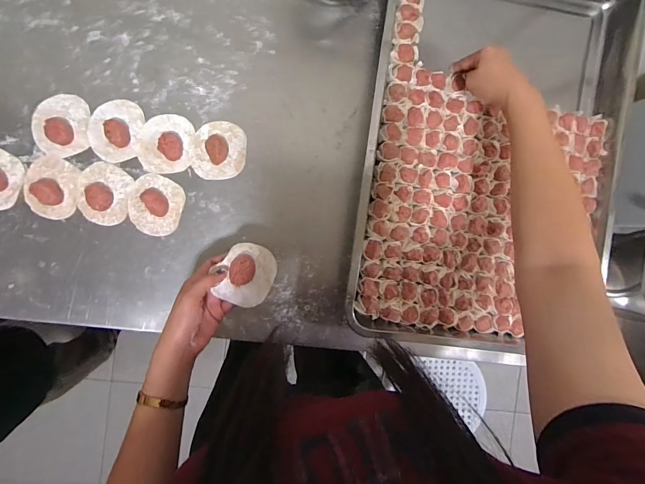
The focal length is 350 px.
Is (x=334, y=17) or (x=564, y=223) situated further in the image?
(x=334, y=17)

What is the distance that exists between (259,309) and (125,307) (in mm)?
198

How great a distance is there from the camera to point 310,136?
1.743ft

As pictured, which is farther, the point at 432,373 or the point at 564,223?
the point at 432,373

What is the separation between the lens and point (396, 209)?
1.702 feet

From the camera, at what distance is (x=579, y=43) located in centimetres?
56.9

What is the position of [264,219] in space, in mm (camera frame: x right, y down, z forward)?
(-89, -34, 535)

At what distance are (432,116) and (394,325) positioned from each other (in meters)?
0.318

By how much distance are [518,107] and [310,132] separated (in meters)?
0.277

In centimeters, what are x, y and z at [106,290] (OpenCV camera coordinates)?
(-31.8, 7.1, 51.4)

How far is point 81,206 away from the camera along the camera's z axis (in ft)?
1.655

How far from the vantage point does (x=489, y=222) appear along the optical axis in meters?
0.536

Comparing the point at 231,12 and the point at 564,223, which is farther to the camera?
the point at 231,12

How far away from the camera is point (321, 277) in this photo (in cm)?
53.7

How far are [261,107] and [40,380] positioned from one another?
766 millimetres

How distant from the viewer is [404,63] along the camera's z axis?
0.513 meters

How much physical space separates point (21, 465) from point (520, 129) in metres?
2.284

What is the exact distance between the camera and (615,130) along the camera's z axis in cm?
54.0

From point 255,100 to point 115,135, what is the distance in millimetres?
203

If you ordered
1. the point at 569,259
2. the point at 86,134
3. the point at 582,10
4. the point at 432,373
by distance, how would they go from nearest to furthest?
the point at 569,259, the point at 86,134, the point at 582,10, the point at 432,373

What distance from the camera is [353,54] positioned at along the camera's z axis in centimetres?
54.1

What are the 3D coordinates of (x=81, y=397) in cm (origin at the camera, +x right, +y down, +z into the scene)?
(-118.8, 77.0, 172.4)

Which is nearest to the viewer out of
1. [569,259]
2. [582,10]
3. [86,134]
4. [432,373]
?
[569,259]
